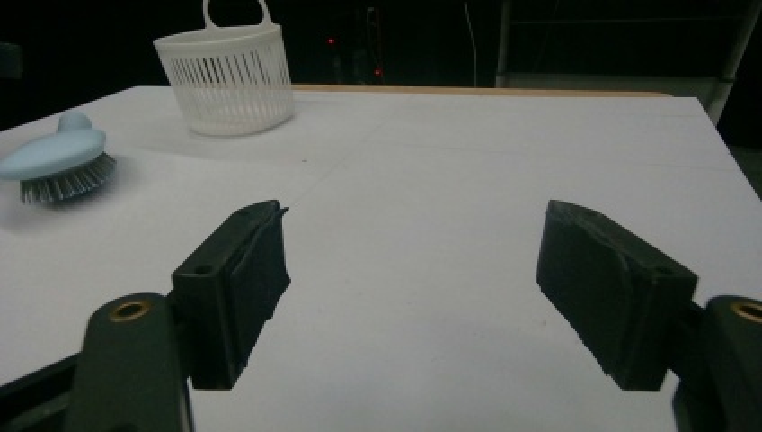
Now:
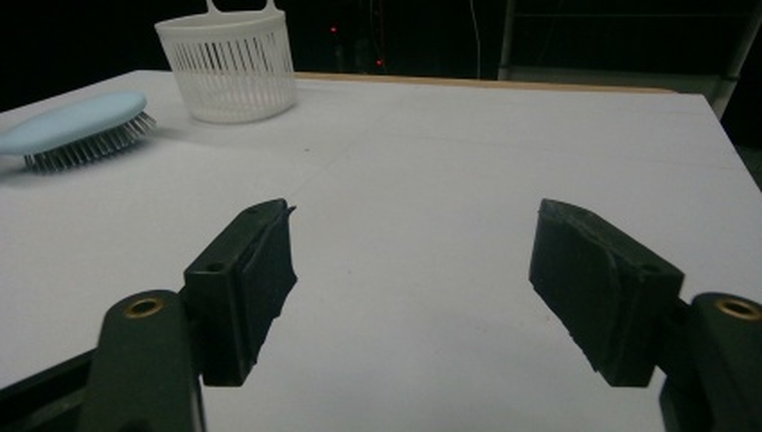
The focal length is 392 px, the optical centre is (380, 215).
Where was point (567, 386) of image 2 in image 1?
[565, 392]
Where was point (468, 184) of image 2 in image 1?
[465, 192]
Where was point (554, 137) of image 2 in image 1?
[550, 143]
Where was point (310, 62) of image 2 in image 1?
[308, 73]
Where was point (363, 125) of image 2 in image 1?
[361, 135]
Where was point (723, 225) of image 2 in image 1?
[719, 228]
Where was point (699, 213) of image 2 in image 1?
[696, 215]
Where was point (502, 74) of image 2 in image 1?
[499, 81]
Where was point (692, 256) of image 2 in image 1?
[689, 259]
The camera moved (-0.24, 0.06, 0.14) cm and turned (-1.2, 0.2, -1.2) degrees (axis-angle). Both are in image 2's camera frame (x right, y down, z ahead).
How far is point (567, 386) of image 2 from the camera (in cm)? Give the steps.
Match in image 1: (565, 392)
Lens distortion: small
Without the rotation = (565, 392) rotated by (1.2, -0.2, 1.2) degrees = (558, 386)
Shift in x = 558 − 567 = -9 px, too small to triangulate
Estimated depth ≈ 14.8 cm
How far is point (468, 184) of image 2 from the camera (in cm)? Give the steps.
Match in image 1: (465, 192)
Lens distortion: small
Without the rotation = (465, 192) rotated by (1.2, -0.2, 1.2) degrees = (464, 186)
Shift in x = 464 − 468 = -4 px, too small to triangulate
Estimated depth ≈ 27.1 cm
